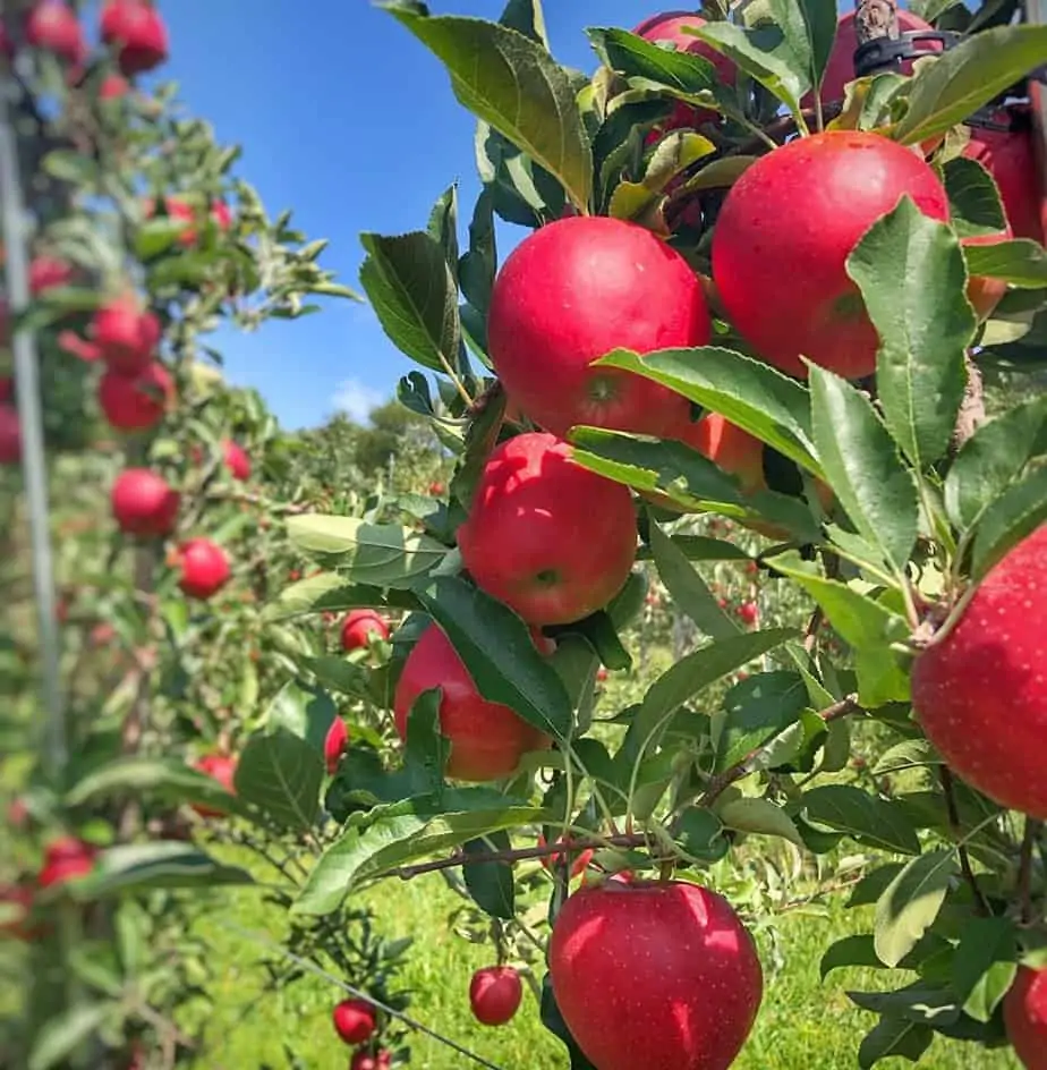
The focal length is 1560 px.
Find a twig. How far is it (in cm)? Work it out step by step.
Pixel: (760, 752)
Edges: (698, 800), (857, 697)
Apparent size = sqrt((857 - 698)^2 + (800 - 697)^2) = 189 px
Real size ≈ 6.9 cm
Depth = focal length * real size / apparent size = 1560 * 6.9 / 189 = 57.0 cm
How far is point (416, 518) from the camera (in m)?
0.671
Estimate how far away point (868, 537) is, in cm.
46.2
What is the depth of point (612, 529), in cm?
58.8
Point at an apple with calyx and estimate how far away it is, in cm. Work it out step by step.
Pixel: (811, 244)
Edges: (764, 357), (861, 133)
Apparent size = sqrt((861 - 764)^2 + (357 - 133)^2) = 244 px
Real size ≈ 7.8 cm
Depth = focal length * real size / apparent size = 1560 * 7.8 / 244 = 49.9 cm
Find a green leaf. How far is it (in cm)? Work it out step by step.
Pixel: (917, 325)
Edges: (903, 198), (928, 466)
Apparent size = sqrt((928 - 903)^2 + (466 - 198)^2) = 269 px
Real size ≈ 8.0 cm
Depth = focal length * real size / apparent size = 1560 * 8.0 / 269 = 46.4 cm
